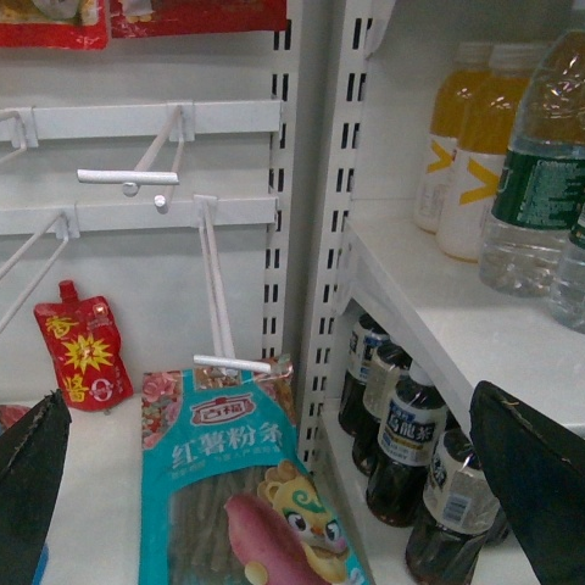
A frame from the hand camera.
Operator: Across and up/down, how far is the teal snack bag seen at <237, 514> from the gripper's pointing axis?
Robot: Right: 5 millimeters; down: 320 millimeters
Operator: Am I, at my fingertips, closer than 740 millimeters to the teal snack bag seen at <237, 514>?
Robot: Yes
